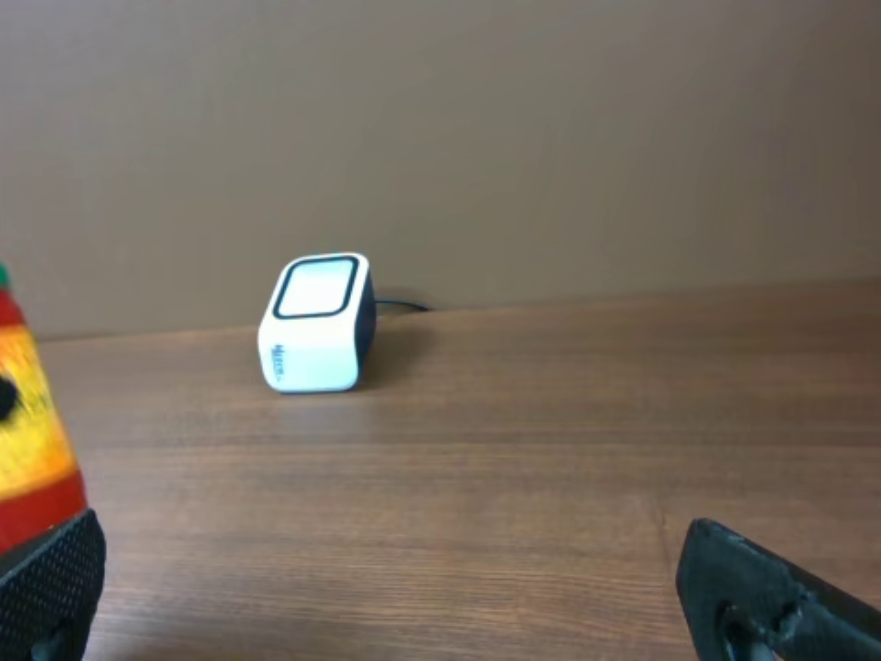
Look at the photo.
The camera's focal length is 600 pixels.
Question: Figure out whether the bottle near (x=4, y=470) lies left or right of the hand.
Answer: left

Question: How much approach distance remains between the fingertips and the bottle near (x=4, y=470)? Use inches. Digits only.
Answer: 5.0

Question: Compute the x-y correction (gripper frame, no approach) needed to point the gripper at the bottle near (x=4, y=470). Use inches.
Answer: left: 6.5; down: 3.4

